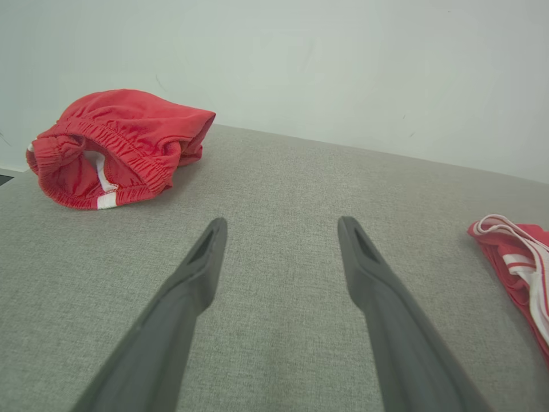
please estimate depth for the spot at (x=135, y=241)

approximately 229 mm

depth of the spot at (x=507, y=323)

approximately 205 mm

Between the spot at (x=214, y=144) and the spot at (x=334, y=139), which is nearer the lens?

the spot at (x=214, y=144)

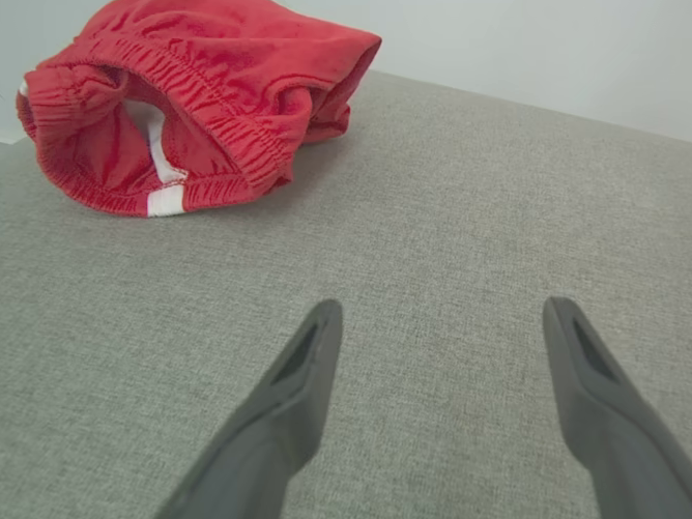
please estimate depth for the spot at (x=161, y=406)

approximately 186 mm

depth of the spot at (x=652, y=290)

approximately 216 mm

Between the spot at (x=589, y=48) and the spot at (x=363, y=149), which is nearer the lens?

the spot at (x=363, y=149)

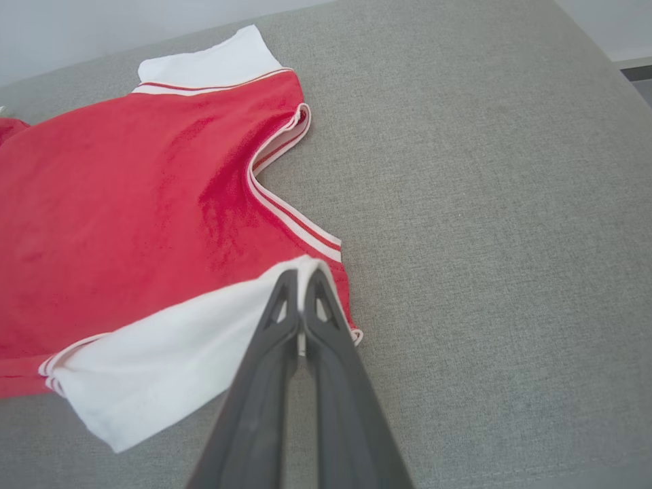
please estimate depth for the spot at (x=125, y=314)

approximately 222 mm

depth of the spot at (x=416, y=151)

approximately 265 mm

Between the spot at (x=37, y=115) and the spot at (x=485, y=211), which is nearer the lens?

the spot at (x=485, y=211)

